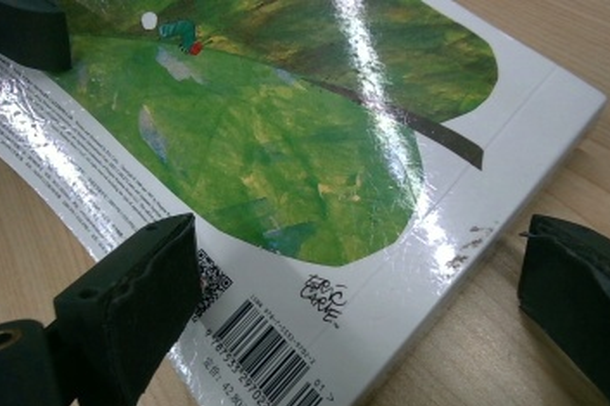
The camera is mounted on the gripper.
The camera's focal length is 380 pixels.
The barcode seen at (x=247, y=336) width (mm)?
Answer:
approximately 11 mm
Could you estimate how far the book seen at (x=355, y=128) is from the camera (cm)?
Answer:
approximately 9 cm
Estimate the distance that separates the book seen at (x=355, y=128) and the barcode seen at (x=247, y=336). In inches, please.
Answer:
approximately 2 in
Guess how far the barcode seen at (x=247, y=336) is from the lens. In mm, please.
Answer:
approximately 82 mm
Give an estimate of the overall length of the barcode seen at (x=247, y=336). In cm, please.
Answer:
approximately 2 cm
